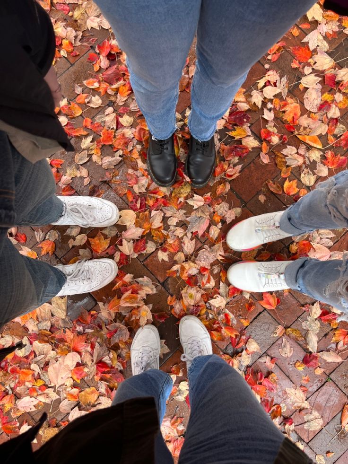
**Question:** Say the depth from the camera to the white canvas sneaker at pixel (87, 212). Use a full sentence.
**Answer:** The white canvas sneaker at pixel (87, 212) sits 3.7 feet from the camera.

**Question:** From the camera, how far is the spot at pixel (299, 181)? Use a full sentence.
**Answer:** Looking through the camera, the spot at pixel (299, 181) is about 4.0 feet away.

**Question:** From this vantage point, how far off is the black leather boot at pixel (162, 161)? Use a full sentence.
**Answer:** As far as I can tell, the black leather boot at pixel (162, 161) is 3.7 feet from the camera.

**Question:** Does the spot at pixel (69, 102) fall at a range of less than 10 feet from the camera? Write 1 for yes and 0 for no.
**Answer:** 1

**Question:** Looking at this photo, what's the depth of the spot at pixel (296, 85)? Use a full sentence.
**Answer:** As far as I can tell, the spot at pixel (296, 85) is 4.1 feet from the camera.

